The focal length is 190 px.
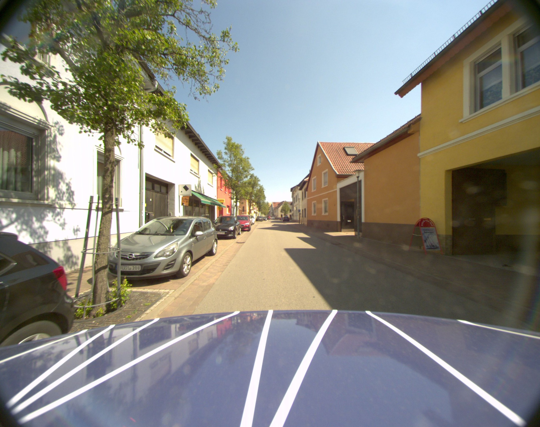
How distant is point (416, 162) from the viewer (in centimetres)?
850

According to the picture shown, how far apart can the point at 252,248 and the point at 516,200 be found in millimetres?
11536

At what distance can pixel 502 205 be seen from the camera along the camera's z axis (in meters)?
7.47

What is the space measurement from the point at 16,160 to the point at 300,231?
17842 millimetres

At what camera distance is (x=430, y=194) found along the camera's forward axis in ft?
25.6

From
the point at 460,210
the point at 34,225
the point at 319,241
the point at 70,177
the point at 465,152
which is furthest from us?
the point at 319,241

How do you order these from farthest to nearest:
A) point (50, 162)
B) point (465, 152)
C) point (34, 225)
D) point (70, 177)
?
point (465, 152), point (70, 177), point (50, 162), point (34, 225)

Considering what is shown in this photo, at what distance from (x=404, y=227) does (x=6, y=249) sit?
1324cm

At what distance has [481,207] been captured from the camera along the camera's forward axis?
24.2ft

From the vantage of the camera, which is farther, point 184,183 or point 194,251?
point 184,183

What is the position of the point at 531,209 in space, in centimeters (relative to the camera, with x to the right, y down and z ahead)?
(1082, -27, 787)

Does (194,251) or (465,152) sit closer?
(194,251)

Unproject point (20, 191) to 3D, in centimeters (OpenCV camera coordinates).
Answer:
(-571, -56, 432)

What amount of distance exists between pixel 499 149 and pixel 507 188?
398 centimetres

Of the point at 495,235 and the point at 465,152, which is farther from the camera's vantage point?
the point at 495,235

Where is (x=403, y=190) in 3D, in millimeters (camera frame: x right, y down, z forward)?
(6480, -1246, 9286)

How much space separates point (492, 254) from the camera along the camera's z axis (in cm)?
739

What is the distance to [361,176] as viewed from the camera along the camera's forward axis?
13.1 m

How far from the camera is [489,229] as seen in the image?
24.2 feet

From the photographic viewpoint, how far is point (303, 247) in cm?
950

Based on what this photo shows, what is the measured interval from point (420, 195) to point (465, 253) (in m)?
2.73

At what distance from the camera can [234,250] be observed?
929cm

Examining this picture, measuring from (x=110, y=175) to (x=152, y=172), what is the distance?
7.61ft
